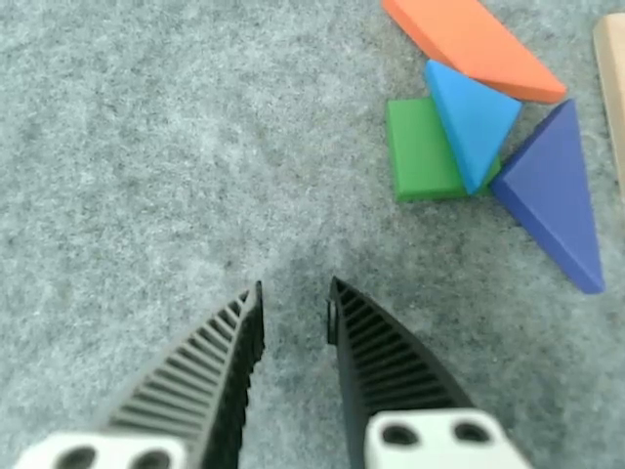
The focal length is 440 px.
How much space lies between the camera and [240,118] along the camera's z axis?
16.1 cm

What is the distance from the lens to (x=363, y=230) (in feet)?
0.49

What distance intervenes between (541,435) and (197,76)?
168 millimetres

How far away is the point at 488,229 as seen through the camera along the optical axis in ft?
0.48

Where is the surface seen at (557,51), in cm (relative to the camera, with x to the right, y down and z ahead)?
(9.0, -7.0, 16.1)

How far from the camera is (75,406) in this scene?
0.14 metres

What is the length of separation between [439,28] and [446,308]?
9.4cm

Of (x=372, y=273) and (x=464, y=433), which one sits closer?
(x=464, y=433)

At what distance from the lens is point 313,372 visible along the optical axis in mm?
139

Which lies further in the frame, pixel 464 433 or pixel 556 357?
pixel 556 357

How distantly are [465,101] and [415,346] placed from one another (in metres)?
0.08

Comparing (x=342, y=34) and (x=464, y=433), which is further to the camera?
(x=342, y=34)

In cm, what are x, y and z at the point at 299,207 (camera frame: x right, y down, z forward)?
(-0.4, -1.2, 15.1)

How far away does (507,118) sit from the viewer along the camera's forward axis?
136mm

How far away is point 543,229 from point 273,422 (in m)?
0.10

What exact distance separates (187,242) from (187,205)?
0.01 metres

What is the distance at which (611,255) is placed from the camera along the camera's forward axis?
0.473 ft

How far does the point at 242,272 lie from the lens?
148mm

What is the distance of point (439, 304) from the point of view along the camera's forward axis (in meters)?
0.14

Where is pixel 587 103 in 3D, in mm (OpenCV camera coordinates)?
(98, -50, 156)

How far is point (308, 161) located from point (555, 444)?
11.8 cm
